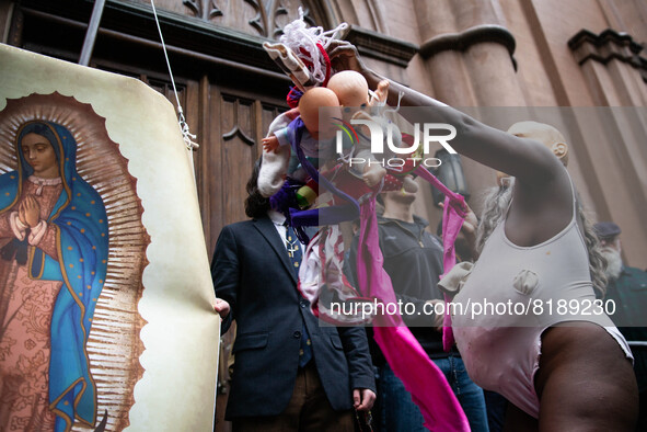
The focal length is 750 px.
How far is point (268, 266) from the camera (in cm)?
247.8
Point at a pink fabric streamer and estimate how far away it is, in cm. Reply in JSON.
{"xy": [448, 240], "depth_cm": 216.0}
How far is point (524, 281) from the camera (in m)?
1.926
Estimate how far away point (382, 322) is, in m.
2.012
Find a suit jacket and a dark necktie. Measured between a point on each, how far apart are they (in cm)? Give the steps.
Suit jacket: pixel (277, 327), depth ~ 237.3 cm
Dark necktie: pixel (296, 263), depth ~ 252.3 cm
Offset across the image ~ 19.9 cm
Depth offset = 252.3 - 237.3 = 15.0 cm
Straight-line distance = sqrt(offset across the image**2 + depth offset**2) = sqrt(19.9**2 + 15.0**2) = 24.9 cm
